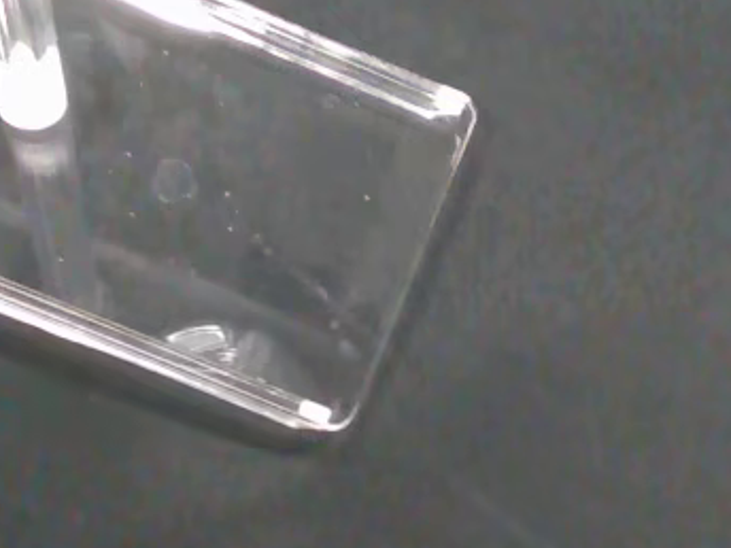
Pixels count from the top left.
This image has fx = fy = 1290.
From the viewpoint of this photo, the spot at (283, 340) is 30 cm away.
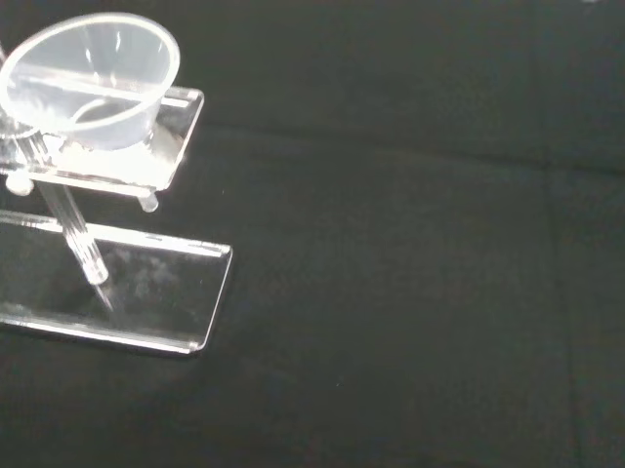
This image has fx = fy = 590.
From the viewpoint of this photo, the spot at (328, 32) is 68 cm away.
